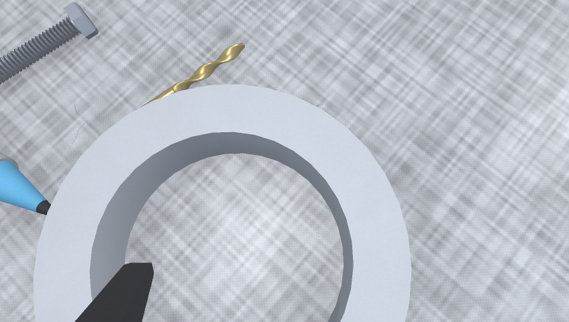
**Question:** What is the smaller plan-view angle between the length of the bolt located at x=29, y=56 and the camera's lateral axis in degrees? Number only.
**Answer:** 37

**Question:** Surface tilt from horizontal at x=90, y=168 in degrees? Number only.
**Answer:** 0

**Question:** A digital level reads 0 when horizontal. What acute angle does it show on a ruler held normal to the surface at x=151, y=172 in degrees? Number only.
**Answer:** 0

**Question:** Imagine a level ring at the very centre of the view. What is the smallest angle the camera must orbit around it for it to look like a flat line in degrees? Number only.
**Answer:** 75

